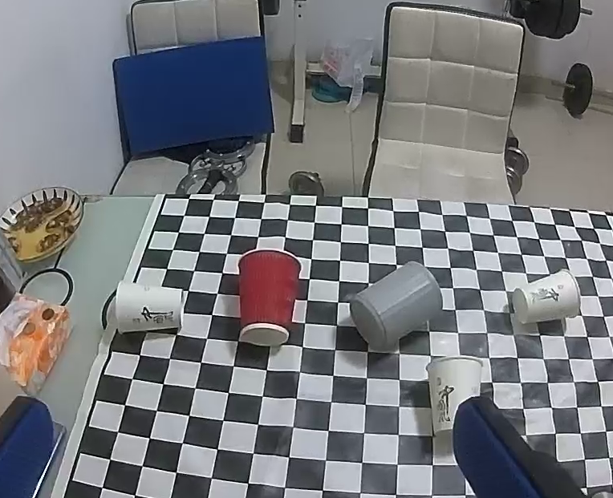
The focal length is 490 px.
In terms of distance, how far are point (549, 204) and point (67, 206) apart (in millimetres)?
1859

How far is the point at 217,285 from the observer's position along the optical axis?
73.3 cm

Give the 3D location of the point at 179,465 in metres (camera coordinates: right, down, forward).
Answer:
(-0.150, 0.266, 0.549)

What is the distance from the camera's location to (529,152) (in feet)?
7.137

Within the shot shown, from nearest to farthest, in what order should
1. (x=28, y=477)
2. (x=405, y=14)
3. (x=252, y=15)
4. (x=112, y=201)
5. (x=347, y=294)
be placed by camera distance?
(x=28, y=477) < (x=347, y=294) < (x=112, y=201) < (x=405, y=14) < (x=252, y=15)

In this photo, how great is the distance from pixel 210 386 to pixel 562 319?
1.765 feet

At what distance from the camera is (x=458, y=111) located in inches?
54.68

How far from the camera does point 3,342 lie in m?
0.559

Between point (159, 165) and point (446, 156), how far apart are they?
2.811ft

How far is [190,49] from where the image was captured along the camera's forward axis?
1310 millimetres

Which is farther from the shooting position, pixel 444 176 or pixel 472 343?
pixel 444 176

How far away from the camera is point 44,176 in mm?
963

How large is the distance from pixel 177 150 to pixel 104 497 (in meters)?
1.125

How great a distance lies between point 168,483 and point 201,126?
110.3 centimetres

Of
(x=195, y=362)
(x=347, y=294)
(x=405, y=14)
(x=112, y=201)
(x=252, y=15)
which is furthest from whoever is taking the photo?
(x=252, y=15)

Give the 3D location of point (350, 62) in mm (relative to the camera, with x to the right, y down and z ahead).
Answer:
(232, -921, 2333)

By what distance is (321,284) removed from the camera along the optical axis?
2.422 ft

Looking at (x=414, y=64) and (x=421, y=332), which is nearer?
(x=421, y=332)

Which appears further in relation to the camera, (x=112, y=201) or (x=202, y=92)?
(x=202, y=92)

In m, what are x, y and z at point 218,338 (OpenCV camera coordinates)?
(-0.121, 0.125, 0.673)

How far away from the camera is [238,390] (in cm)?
62.2

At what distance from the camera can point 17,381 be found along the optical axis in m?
0.560

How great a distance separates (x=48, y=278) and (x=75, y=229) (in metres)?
0.100
